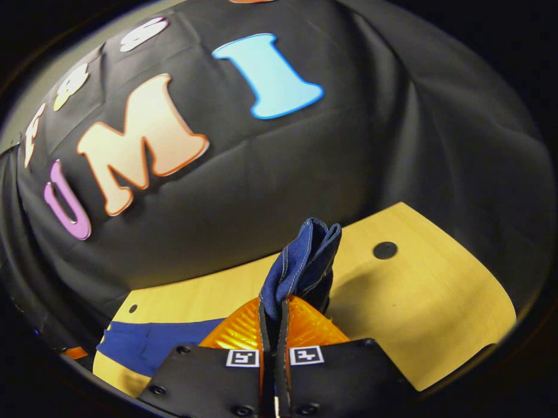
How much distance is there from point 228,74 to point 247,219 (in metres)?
0.424

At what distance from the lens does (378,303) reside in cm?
28.2

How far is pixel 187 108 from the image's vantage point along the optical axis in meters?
0.350

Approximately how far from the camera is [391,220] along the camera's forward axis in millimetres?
479

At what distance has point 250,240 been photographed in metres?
0.548

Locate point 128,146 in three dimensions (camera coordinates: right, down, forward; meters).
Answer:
(-0.386, -0.185, 0.356)

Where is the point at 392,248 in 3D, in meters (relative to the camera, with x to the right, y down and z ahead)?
(0.270, 0.106, 0.390)

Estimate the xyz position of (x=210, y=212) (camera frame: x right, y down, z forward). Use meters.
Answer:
(-0.182, 0.010, 0.486)

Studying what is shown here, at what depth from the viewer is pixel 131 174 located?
395 mm

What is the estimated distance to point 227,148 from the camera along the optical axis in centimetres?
41.1

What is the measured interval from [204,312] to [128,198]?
42.7cm

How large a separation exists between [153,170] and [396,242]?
2.096 feet

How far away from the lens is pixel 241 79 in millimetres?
331

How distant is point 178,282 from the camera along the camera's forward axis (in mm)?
607

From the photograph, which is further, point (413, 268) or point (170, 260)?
point (170, 260)

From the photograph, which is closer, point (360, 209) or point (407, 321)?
point (407, 321)

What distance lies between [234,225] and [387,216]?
44.2cm

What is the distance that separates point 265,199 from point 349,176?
237mm

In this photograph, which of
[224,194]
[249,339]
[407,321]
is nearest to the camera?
[249,339]

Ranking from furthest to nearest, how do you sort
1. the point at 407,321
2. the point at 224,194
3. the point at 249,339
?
the point at 224,194 → the point at 407,321 → the point at 249,339

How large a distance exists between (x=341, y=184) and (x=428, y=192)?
0.320 m

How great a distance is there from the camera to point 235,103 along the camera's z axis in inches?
14.09

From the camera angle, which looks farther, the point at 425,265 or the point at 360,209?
the point at 360,209
